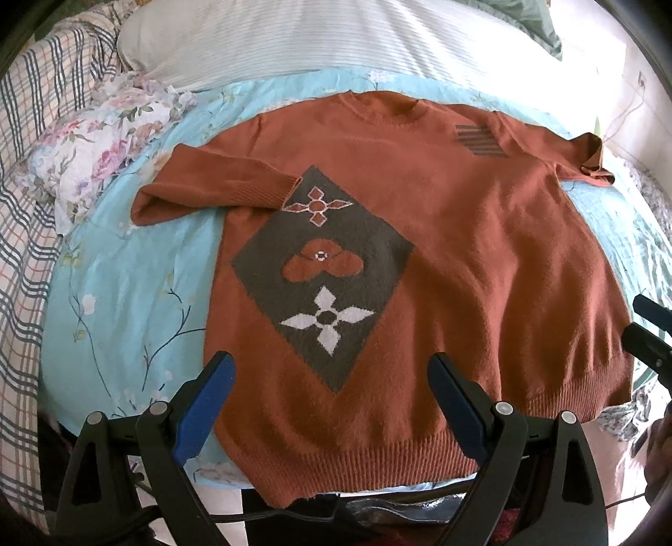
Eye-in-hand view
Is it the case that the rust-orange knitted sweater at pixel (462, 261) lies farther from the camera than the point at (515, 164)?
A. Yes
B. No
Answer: B. No
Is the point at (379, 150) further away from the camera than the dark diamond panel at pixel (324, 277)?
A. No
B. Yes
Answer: B. Yes
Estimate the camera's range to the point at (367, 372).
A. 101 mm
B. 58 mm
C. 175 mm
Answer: C. 175 mm
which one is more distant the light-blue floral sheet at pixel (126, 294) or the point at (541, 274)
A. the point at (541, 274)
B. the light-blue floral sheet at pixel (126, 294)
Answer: B. the light-blue floral sheet at pixel (126, 294)
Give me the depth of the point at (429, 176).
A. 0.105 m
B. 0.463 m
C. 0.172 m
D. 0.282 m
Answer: D. 0.282 m
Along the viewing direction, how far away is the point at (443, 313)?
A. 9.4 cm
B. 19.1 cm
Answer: B. 19.1 cm
